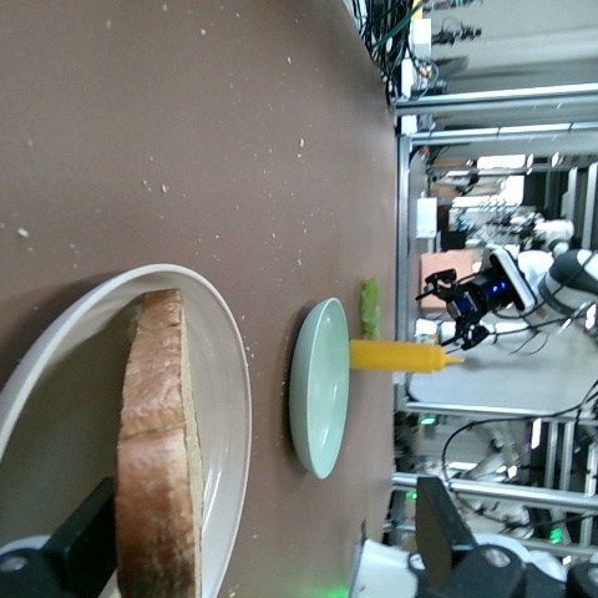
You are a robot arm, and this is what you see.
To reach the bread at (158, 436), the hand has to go left.
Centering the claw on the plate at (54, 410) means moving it 8 cm to the left and 2 cm up.
